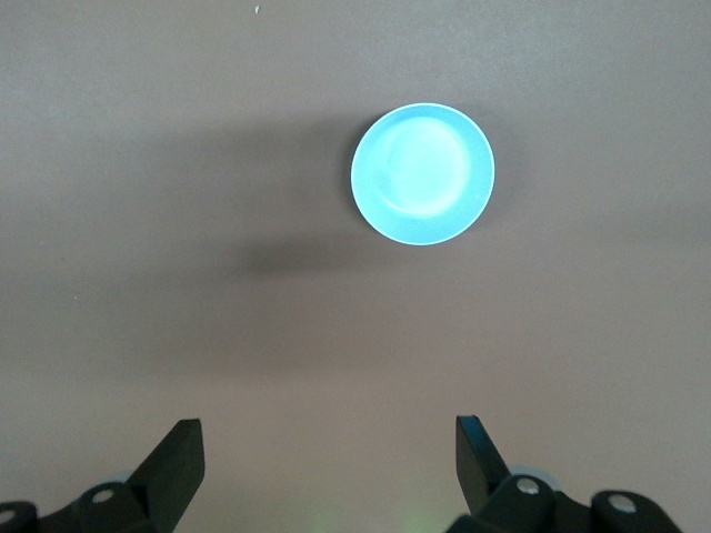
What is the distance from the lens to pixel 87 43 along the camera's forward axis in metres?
0.380

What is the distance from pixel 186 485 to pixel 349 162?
0.322 meters

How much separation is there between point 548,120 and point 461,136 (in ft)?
0.258

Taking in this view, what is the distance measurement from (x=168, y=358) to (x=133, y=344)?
0.138ft

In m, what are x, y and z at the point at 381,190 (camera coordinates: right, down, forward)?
(0.022, -0.074, 0.409)

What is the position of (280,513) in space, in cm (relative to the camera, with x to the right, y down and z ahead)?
(-10.6, 33.6, 58.4)

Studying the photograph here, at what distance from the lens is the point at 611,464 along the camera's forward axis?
1.685ft

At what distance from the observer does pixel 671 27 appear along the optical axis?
0.345m

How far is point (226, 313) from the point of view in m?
0.474

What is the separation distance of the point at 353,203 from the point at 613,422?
0.390 m

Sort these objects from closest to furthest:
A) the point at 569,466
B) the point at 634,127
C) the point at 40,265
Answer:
the point at 634,127, the point at 40,265, the point at 569,466

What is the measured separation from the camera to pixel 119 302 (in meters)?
0.478

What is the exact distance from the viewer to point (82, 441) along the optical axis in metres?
0.560

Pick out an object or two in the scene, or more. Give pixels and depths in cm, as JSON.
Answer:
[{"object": "blue bowl", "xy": [422, 173], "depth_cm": 40.3}]

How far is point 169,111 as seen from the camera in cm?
39.7

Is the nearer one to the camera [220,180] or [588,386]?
[220,180]

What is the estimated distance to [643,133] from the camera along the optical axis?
37.6 centimetres

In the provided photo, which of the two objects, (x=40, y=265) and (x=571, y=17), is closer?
(x=571, y=17)
